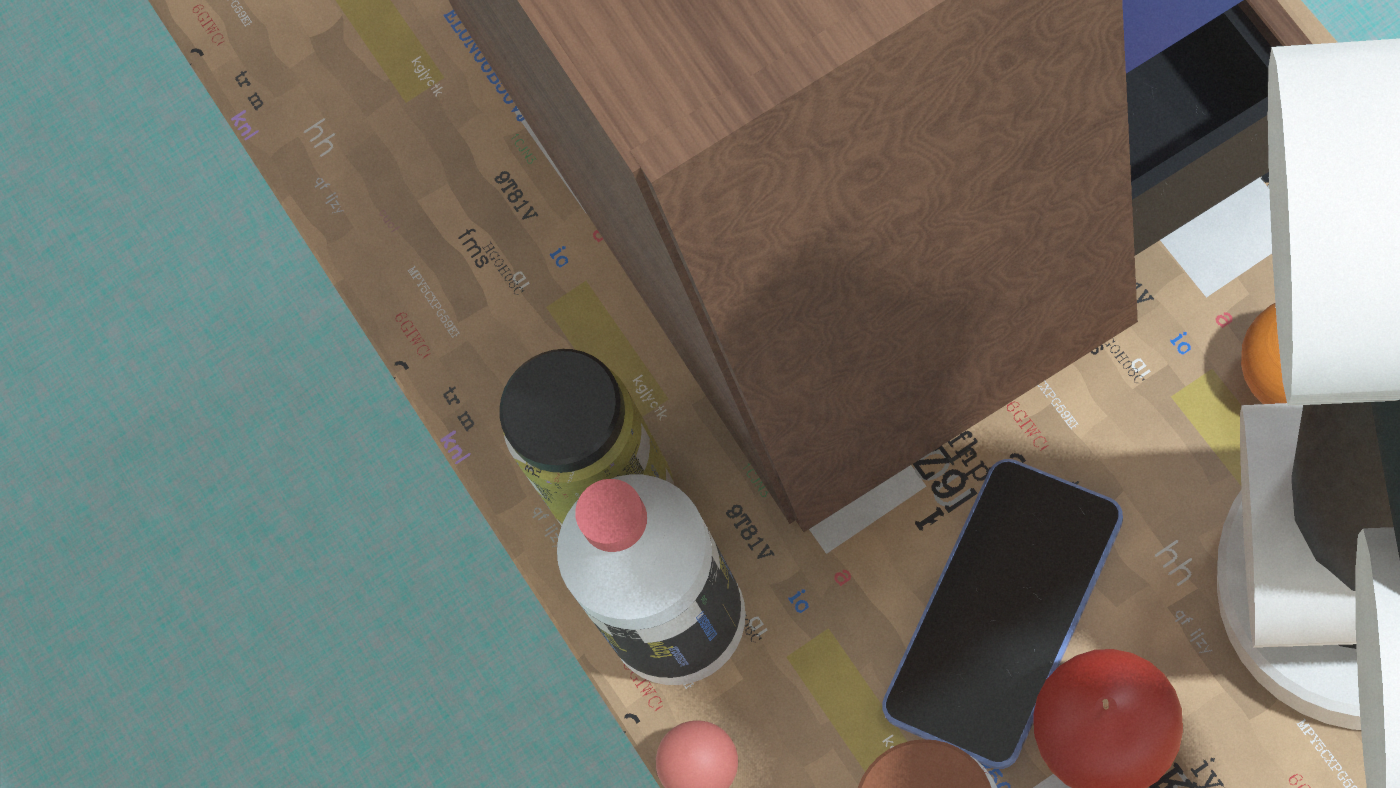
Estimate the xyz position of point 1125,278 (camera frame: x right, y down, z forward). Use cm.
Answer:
(20.6, -5.6, 133.4)

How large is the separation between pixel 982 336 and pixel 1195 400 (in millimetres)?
143

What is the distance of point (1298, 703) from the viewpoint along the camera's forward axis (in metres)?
1.296

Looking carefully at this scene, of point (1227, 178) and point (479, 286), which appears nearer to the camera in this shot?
point (1227, 178)

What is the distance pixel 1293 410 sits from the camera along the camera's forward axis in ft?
4.016

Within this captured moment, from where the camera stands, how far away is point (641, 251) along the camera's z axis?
121.8cm

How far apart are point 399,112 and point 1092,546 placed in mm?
451

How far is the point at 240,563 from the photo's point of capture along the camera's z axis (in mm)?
2393

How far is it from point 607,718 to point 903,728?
974 millimetres

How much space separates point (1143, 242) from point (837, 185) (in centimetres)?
34.7

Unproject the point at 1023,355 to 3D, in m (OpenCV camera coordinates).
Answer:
(0.158, -0.019, 1.346)

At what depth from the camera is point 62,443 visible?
2.461 metres

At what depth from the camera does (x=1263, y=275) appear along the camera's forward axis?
1392 mm

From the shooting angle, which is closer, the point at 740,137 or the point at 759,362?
the point at 740,137

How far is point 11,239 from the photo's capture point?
2.542 meters

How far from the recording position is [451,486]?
2385mm

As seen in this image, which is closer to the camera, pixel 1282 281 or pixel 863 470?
pixel 1282 281

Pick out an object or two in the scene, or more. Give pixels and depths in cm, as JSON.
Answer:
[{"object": "jar", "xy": [574, 427], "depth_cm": 127.7}, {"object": "phone", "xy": [1003, 612], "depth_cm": 134.6}]
